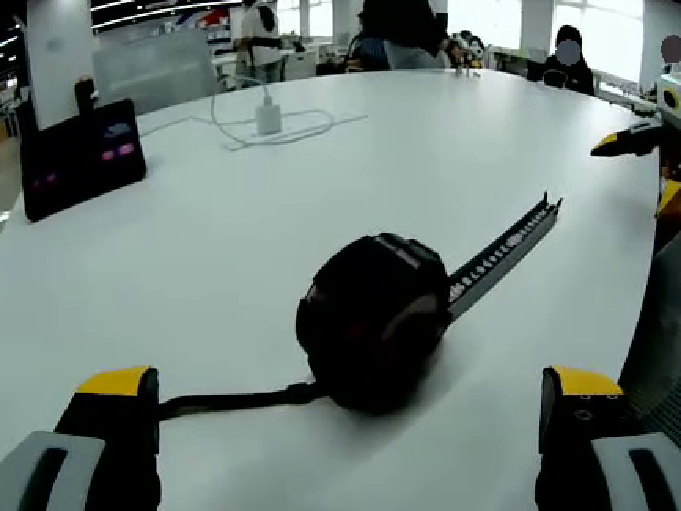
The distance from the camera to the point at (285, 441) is 16.8 cm.
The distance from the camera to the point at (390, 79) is 114.5 cm.
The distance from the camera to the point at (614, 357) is 18.2 cm.
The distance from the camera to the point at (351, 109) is 73.2 cm.
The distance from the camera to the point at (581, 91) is 145.8 cm.
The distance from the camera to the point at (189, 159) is 51.3 cm.
